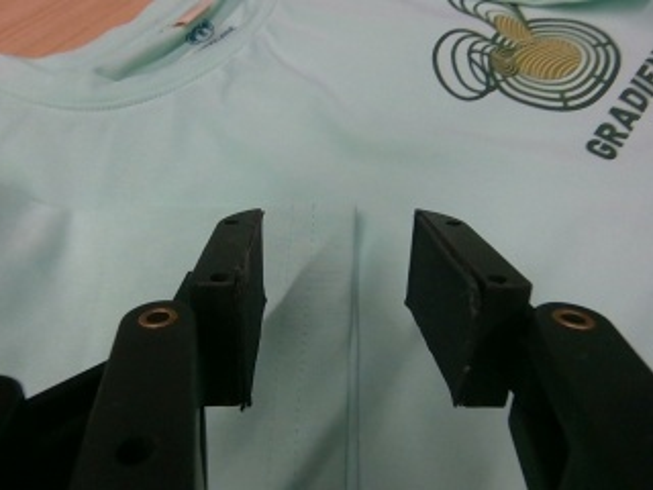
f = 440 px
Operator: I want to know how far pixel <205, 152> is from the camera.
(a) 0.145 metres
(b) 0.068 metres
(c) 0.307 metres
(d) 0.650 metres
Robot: (a) 0.145 metres
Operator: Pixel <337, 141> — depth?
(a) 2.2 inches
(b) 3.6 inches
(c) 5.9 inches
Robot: (c) 5.9 inches
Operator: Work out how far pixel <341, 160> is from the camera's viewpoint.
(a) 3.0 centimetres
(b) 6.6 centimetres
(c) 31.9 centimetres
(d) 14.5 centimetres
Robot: (d) 14.5 centimetres
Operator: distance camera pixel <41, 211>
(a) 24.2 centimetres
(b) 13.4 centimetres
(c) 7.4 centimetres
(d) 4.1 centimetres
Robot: (b) 13.4 centimetres
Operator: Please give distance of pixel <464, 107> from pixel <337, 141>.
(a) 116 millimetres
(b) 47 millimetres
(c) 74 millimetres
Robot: (b) 47 millimetres
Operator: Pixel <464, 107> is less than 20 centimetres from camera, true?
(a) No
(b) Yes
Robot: (b) Yes
